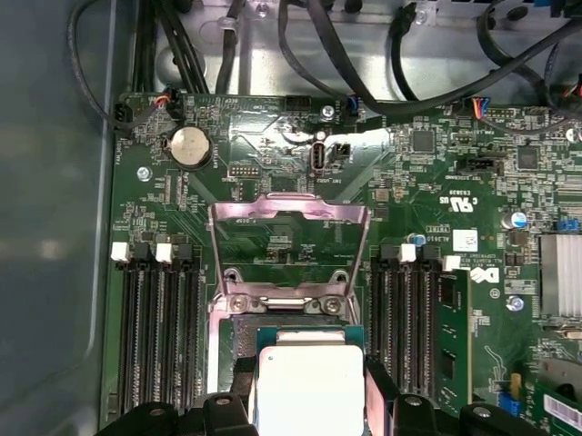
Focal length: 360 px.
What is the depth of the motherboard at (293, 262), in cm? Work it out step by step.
Physical size ≈ 22.7 cm
Opposite edges: (112, 259), (575, 268)
Apparent size = sqrt((575 - 112)^2 + (268 - 259)^2) = 463 px
Distance from the camera = focal length * physical size / apparent size = 360 * 22.7 / 463 = 17.7 cm
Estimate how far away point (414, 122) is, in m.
0.194
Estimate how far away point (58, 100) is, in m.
0.143
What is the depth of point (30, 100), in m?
0.127
